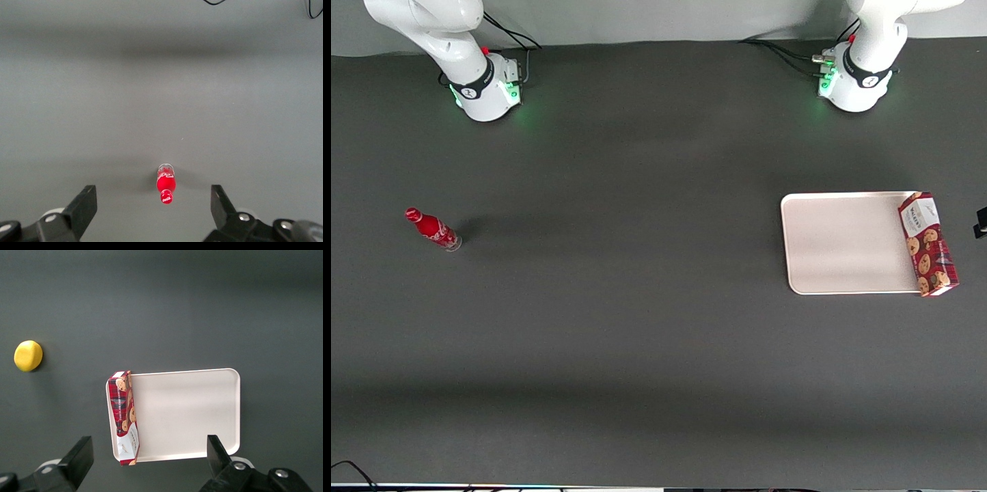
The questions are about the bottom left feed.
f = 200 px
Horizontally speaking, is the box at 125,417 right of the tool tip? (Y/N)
N
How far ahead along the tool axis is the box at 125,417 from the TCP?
28.2 cm
